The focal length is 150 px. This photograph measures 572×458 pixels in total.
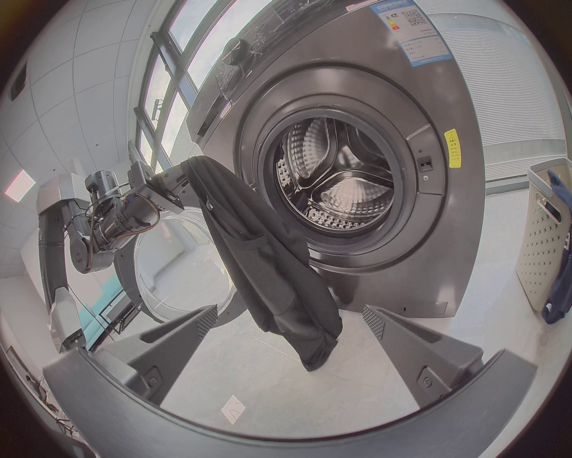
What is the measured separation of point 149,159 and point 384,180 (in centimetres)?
391.0

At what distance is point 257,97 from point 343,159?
0.356m

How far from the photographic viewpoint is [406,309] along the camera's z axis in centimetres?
34.0

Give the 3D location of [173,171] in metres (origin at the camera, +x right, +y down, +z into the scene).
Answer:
(-0.150, -0.076, 0.170)

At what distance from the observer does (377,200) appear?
0.523 m

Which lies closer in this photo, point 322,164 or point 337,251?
point 337,251

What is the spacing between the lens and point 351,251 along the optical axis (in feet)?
1.132

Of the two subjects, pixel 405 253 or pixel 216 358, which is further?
pixel 216 358

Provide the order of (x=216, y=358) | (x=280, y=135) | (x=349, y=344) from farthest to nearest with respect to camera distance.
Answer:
(x=216, y=358) → (x=349, y=344) → (x=280, y=135)

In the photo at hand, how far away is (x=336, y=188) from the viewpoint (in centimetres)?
58.1

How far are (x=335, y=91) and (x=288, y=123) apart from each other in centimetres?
9.7

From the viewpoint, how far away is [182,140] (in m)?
1.569

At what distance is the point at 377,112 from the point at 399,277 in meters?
0.341

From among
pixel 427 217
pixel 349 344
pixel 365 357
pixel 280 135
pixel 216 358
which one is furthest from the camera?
pixel 216 358

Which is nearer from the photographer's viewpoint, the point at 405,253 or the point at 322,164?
the point at 405,253

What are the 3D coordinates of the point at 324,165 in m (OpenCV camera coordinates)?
(0.141, -0.236, 0.540)

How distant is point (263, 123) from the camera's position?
0.896 ft

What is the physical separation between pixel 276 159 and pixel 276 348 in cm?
59.7

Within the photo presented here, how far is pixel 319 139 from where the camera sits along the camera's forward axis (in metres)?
0.499

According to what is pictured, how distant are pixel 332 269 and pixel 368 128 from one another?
35.2 centimetres

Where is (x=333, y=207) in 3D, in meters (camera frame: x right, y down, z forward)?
(0.199, -0.090, 0.634)

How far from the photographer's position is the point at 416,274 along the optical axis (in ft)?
0.895

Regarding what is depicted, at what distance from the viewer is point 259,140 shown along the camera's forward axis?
305 mm
